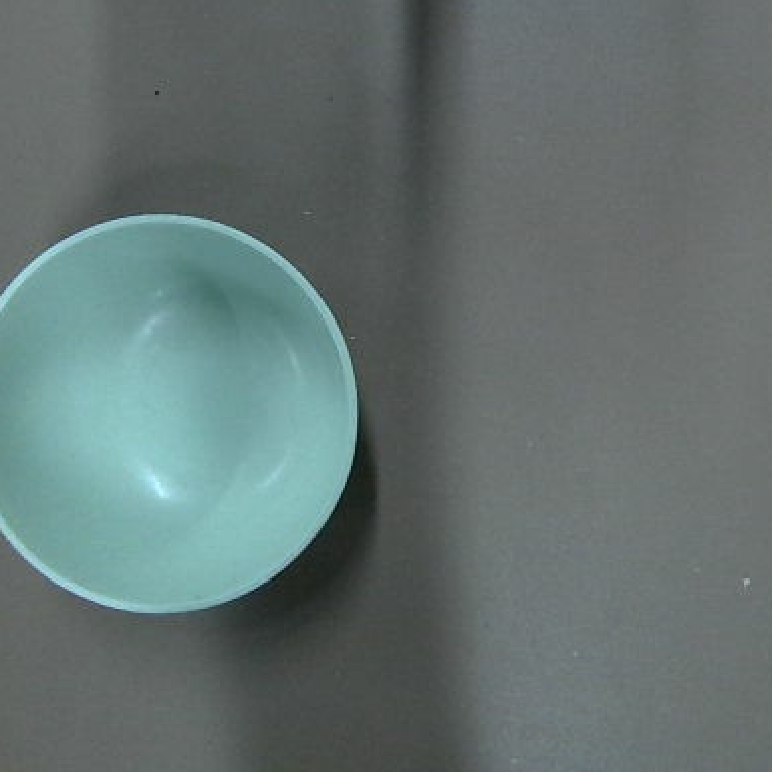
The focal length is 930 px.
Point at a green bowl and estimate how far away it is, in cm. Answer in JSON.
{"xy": [162, 398], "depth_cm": 37.1}
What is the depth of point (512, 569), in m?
0.370
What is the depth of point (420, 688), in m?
0.370
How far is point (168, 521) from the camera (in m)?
0.361
